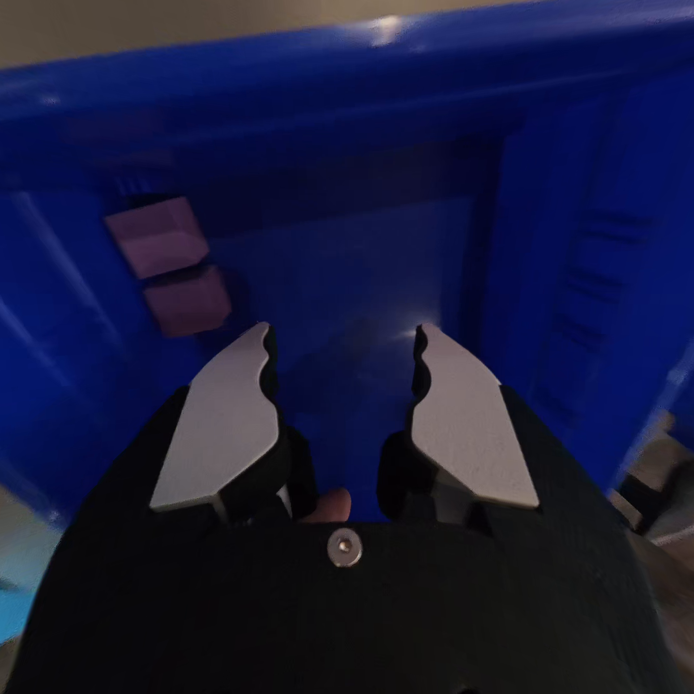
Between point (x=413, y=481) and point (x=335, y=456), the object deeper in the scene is point (x=335, y=456).
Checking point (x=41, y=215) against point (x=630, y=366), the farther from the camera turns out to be point (x=630, y=366).
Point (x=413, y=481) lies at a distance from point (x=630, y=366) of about 10.6 cm.
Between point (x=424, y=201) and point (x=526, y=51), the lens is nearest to point (x=526, y=51).
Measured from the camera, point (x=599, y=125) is 10.3 cm away.
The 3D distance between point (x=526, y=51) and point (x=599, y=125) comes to 7.9 cm.
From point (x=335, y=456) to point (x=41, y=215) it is 22.1 cm.
